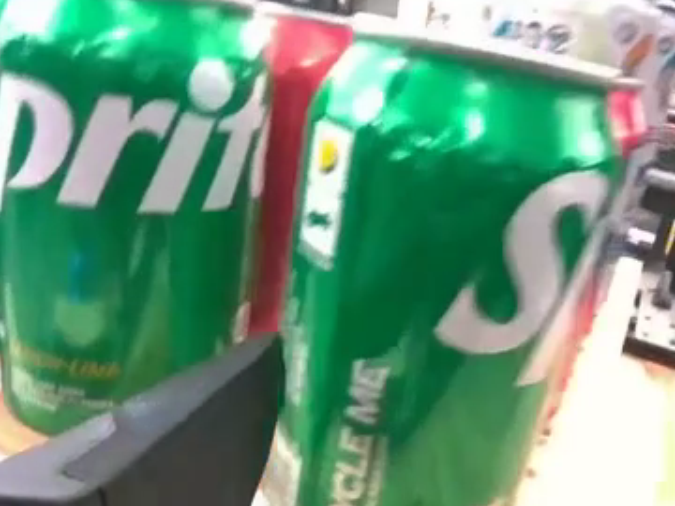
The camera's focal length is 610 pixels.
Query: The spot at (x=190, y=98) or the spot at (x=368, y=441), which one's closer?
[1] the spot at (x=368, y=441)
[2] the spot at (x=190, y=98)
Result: [1] the spot at (x=368, y=441)
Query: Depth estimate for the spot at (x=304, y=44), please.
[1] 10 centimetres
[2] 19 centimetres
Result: [2] 19 centimetres
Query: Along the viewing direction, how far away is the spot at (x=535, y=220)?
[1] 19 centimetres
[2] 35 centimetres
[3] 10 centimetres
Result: [3] 10 centimetres
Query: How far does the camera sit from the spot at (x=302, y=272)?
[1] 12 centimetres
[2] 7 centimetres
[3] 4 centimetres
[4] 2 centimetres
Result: [1] 12 centimetres
